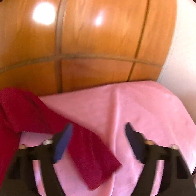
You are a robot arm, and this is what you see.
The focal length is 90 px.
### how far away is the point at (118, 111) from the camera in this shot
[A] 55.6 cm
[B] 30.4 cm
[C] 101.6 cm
[B] 30.4 cm

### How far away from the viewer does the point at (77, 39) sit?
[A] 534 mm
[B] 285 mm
[B] 285 mm

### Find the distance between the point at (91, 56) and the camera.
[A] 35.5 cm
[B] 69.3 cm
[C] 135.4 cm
[A] 35.5 cm

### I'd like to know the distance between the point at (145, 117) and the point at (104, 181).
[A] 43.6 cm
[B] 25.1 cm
[B] 25.1 cm

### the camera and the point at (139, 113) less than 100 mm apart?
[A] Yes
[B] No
[B] No

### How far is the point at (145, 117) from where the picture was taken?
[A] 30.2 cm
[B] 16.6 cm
[A] 30.2 cm

